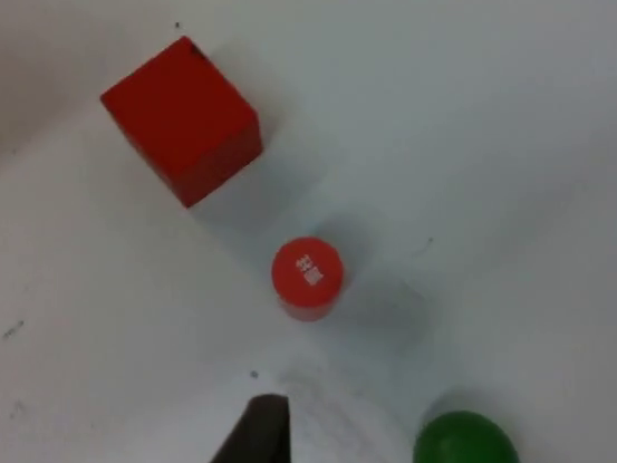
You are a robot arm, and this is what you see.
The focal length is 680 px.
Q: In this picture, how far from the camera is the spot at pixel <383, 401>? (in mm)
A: 313
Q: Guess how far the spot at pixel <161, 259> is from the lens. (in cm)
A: 32.7
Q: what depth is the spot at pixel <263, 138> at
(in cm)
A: 34.5
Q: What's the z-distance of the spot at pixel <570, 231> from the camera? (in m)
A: 0.337
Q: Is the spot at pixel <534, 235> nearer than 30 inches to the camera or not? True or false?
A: true
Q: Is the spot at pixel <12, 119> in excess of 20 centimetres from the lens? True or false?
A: true
